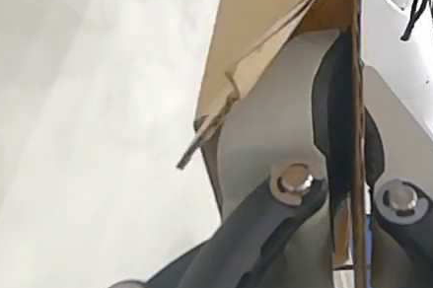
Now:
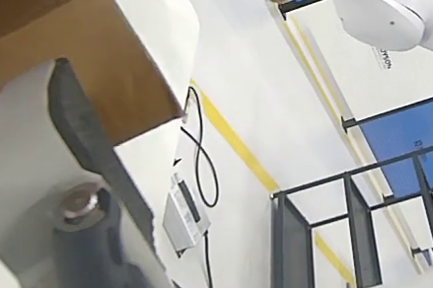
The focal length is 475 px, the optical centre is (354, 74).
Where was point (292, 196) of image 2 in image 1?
hidden
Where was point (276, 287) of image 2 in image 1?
out of view
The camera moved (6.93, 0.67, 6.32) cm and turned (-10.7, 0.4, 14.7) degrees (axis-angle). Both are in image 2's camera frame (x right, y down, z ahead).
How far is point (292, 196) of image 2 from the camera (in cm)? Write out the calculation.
Same point in image 1: hidden, so can't triangulate
Depth by eye: about 243.6 cm
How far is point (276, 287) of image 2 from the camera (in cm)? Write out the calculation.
Same point in image 1: out of view, so can't triangulate
Depth by eye: about 200.0 cm
